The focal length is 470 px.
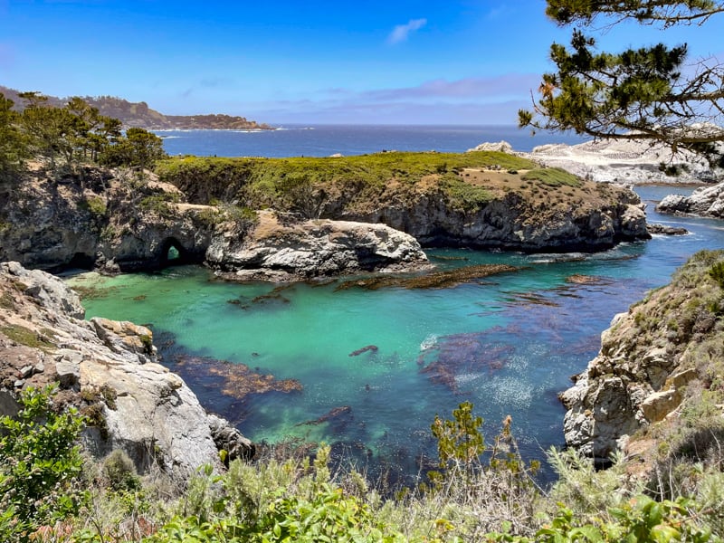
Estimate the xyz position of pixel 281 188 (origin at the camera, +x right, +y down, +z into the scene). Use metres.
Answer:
(-9.87, -10.20, 57.62)

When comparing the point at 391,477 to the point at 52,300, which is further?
the point at 52,300

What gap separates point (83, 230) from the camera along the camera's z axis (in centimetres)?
4488

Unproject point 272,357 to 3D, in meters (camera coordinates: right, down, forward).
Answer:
(-5.25, 5.03, 27.52)

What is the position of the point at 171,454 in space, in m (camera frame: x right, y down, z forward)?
(-5.74, 5.52, 14.09)

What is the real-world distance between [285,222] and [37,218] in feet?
73.9

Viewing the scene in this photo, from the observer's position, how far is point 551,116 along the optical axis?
11180 mm

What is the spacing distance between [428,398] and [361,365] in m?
5.09

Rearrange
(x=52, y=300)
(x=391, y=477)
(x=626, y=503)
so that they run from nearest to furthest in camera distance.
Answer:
(x=626, y=503) < (x=391, y=477) < (x=52, y=300)

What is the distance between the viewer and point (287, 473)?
7152 millimetres

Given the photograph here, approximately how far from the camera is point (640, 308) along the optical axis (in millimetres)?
17047

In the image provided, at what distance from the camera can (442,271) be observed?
152ft

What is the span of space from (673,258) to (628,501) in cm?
5481

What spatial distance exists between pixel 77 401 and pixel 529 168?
235 feet

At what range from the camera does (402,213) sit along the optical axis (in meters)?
59.5

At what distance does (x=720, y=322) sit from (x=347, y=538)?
13238 mm

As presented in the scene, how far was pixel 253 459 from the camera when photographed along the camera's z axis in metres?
18.1

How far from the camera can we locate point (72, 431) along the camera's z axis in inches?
221

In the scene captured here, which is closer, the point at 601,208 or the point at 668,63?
the point at 668,63

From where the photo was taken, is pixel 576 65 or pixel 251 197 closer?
pixel 576 65

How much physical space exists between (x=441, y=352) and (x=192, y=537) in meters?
24.3

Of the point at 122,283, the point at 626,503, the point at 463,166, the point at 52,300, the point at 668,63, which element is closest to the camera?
the point at 626,503

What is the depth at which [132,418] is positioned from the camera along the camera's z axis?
45.8 ft
